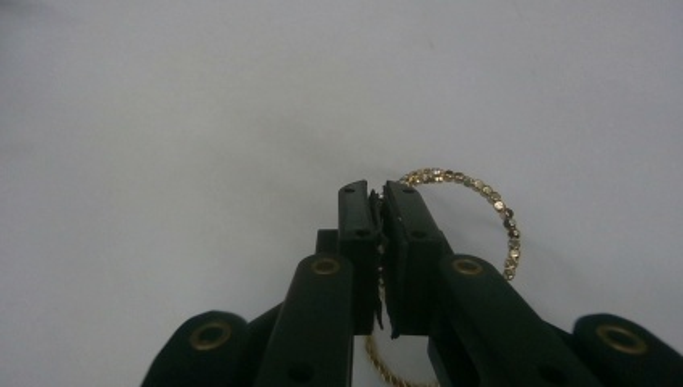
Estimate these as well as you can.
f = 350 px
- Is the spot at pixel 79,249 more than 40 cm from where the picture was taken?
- nope
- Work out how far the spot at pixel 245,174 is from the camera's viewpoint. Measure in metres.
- around 0.176 m
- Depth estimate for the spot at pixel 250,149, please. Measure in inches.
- around 7.2 in
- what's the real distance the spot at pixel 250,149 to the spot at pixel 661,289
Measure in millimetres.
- around 192 mm
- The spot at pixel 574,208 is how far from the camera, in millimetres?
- around 157 mm
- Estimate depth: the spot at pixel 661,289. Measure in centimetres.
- around 14.0 cm
